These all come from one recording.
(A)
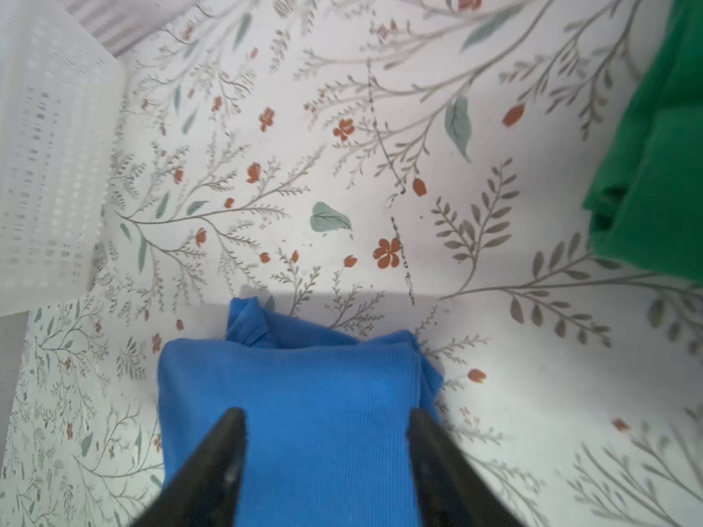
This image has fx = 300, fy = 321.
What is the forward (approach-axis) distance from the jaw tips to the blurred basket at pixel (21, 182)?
About 22.6 cm

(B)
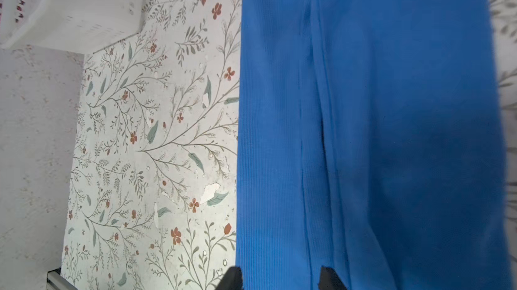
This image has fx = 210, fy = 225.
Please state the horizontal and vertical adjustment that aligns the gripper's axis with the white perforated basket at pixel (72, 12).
Left 25.0 cm and up 12.6 cm

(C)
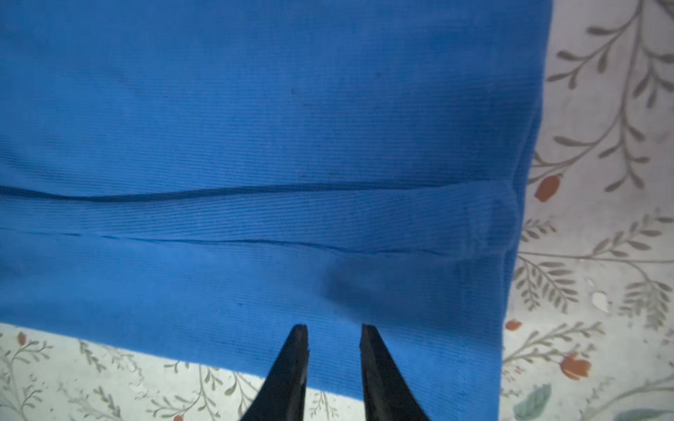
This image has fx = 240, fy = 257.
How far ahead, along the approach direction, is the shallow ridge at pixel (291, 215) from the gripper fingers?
About 3.1 cm

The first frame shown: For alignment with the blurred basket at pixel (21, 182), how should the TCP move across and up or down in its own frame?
Left 29.3 cm and up 2.0 cm

